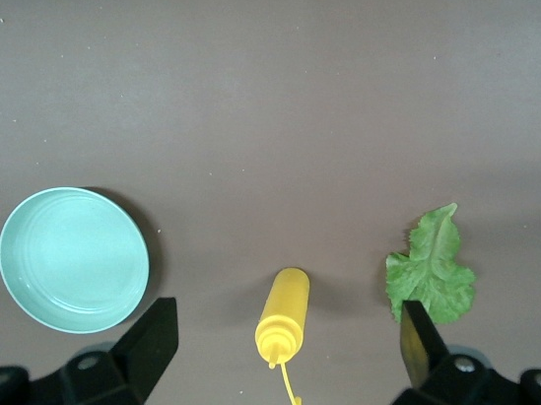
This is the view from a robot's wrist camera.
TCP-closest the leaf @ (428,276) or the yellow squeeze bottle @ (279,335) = the yellow squeeze bottle
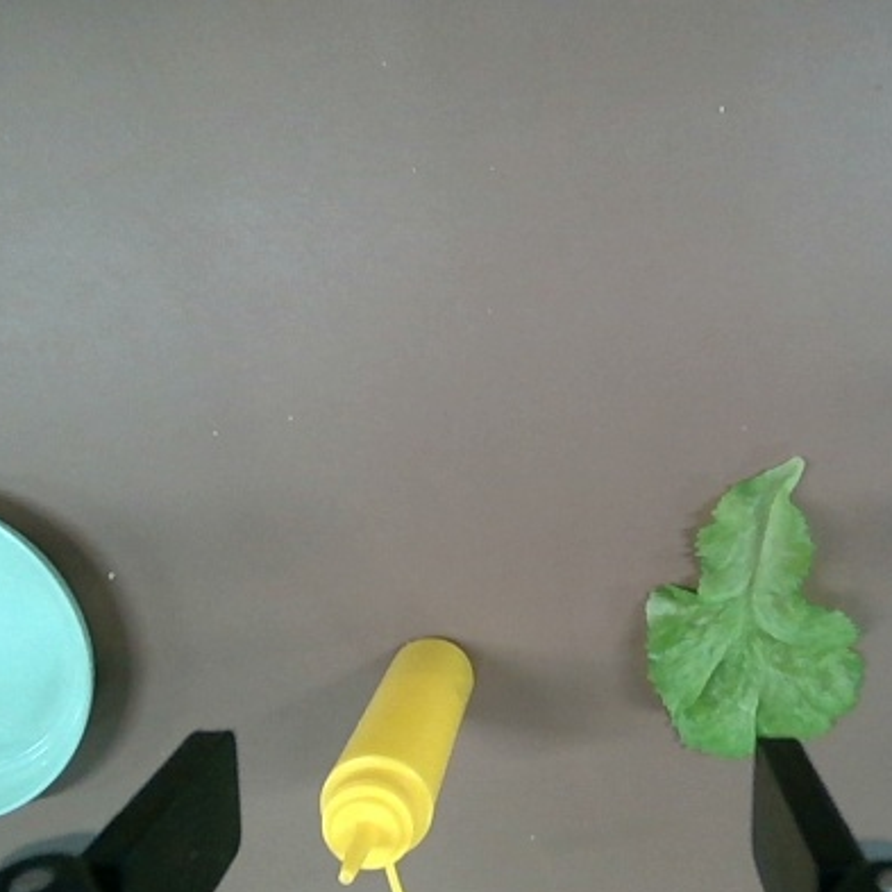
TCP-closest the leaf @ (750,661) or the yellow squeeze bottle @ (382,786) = the yellow squeeze bottle
